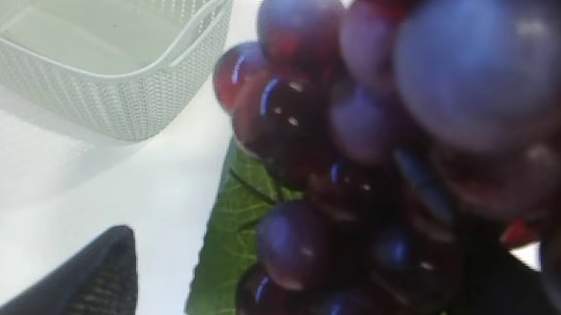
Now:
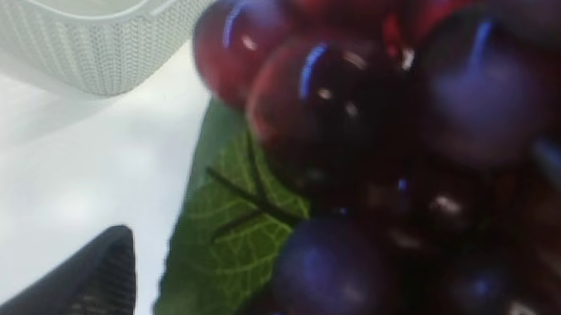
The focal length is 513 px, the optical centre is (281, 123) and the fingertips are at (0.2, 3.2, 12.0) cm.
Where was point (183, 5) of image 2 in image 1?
[198, 54]
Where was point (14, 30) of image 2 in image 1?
[52, 92]
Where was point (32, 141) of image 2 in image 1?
[73, 184]
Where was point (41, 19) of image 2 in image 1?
[75, 81]
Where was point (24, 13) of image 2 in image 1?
[60, 76]
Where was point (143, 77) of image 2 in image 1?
[168, 122]
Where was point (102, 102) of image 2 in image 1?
[133, 146]
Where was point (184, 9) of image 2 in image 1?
[199, 57]
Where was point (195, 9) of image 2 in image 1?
[209, 55]
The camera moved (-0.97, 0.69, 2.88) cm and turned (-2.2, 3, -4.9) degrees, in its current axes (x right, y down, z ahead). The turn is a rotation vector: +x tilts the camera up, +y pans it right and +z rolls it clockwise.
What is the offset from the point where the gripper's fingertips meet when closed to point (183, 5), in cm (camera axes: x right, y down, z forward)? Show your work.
In image 1: (198, 54)
Lens distortion: small
Corrected for the turn = (198, 54) rotated by (2.2, -3, 4.9) degrees = (177, 25)
Shift in y = 25 - 5 = 20 px
Pixels from centre = 25 - 123 = -98 px
Depth = (focal length · move down - pixels from centre · move ahead) / shift = (513 · 0.69 - (-98) · 2.88) / 20 = (353.97 - (-282.24)) / 20 = 636.21 / 20 = 31.8 cm
Right of the camera = (x - centre x) · depth / focal length = (183 - 281) · 31.8 / 513 = -6.1 cm
Down from the camera = (y - centre y) · depth / focal length = (5 - 123) · 31.8 / 513 = -7.3 cm
From the fingertips = (right, down, depth) - fingertips = (-6.1, -7.3, 31.8) - (0.2, 3.2, 12.0) = (-6.3, -10.5, 19.8) cm
Between the fingers? no
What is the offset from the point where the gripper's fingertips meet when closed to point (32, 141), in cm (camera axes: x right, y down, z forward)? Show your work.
In image 1: (73, 184)
Lens distortion: small
Corrected for the turn = (73, 184) rotated by (2.2, -3, 4.9) degrees = (38, 146)
Shift in x = 38 - 32 = 6 px, too small to triangulate
Depth by eye ≈ 32.3 cm
Right of the camera ≈ -15.5 cm
Down from the camera ≈ 1.1 cm
From the fingertips = (right, down, depth) - fingertips = (-15.5, 1.1, 32.3) - (0.2, 3.2, 12.0) = (-15.7, -2.1, 20.3) cm
Between the fingers? no
